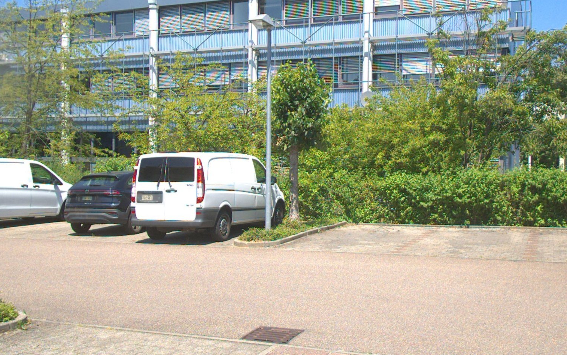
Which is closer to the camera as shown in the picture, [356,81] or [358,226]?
[358,226]

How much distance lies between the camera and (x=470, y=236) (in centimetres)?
1317

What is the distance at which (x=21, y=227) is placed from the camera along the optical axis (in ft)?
57.8

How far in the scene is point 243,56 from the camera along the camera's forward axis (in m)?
31.0

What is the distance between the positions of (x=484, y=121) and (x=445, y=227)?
14.5ft

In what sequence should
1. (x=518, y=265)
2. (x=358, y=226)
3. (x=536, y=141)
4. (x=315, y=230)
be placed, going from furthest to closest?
(x=536, y=141) → (x=358, y=226) → (x=315, y=230) → (x=518, y=265)

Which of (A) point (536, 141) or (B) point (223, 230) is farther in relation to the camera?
(A) point (536, 141)

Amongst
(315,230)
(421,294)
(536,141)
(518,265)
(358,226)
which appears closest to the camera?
(421,294)

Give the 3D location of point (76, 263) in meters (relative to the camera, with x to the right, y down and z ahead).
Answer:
(-3.64, 1.44, 10.83)

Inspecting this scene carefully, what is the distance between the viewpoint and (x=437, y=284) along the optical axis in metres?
8.17

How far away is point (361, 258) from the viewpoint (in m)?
10.5

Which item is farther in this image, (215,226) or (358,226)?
(358,226)

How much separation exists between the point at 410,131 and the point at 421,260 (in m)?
7.92

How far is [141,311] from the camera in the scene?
7257mm

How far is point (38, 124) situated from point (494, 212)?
2383 cm

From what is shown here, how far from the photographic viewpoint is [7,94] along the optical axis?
2529cm

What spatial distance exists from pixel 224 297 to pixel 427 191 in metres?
9.48

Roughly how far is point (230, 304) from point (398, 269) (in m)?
3.08

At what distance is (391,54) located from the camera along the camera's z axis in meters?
28.1

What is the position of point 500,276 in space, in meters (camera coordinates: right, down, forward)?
(3.10, 1.34, 8.55)

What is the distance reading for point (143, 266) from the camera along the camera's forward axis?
1025cm

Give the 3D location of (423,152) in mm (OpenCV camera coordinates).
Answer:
(3863, -665, 16612)

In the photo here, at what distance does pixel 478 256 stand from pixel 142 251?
6409 millimetres
